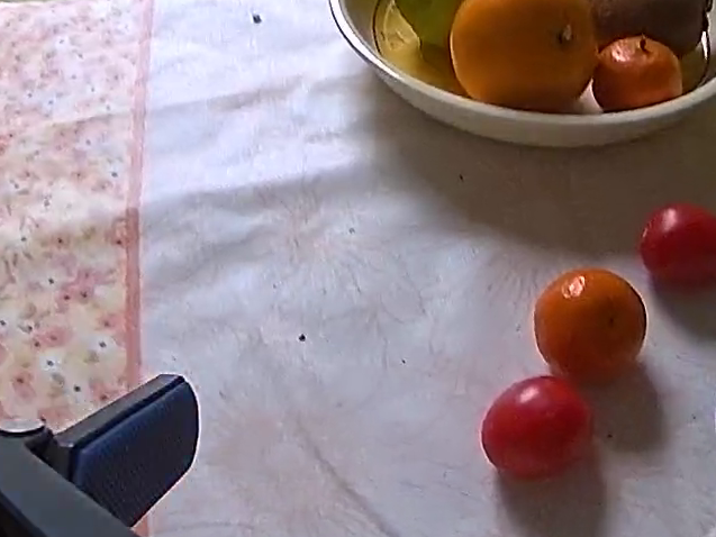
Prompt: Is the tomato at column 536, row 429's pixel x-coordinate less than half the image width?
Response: no

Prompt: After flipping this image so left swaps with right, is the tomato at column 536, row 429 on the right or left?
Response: left

